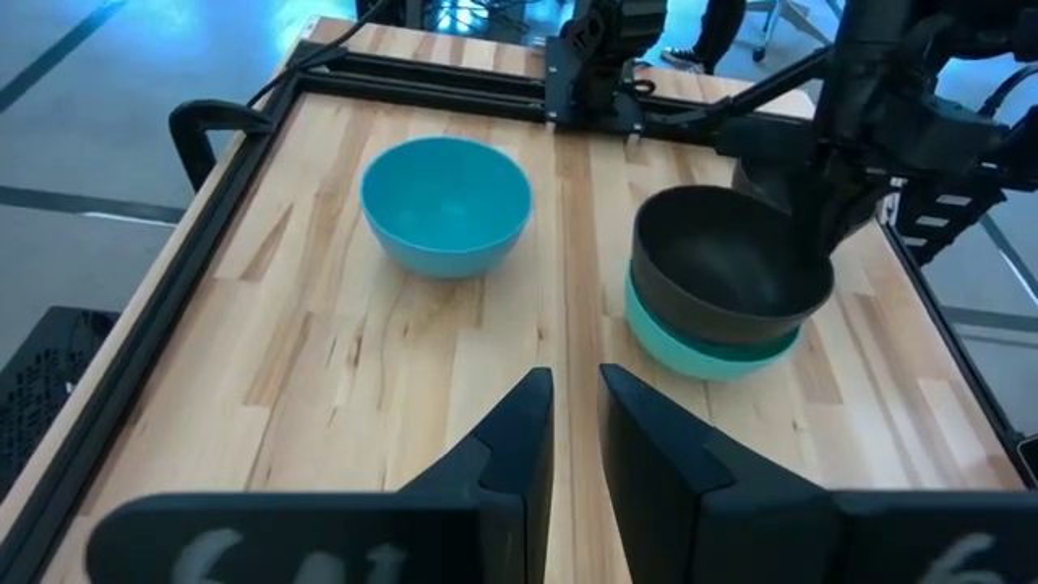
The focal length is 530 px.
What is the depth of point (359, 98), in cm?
65.2
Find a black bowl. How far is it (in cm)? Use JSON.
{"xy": [732, 257], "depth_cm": 45.9}
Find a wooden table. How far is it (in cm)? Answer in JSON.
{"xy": [325, 390], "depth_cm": 41.2}
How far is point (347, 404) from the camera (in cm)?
40.8
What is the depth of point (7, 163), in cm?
165.8
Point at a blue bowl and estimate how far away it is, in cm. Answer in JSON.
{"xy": [446, 205], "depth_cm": 52.7}
